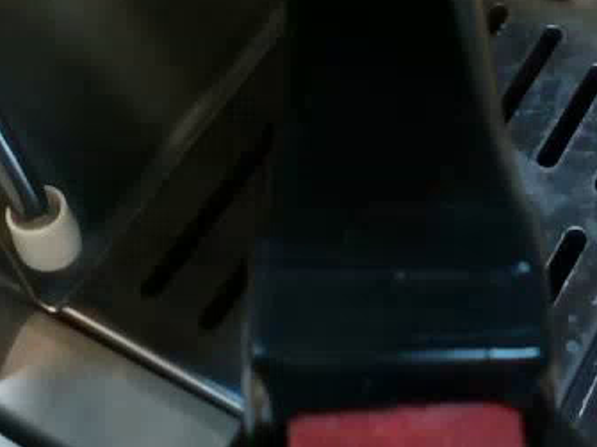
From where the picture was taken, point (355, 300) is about 0.102 m away.
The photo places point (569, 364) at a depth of 0.236 m.
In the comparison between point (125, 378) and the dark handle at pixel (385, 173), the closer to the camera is the dark handle at pixel (385, 173).
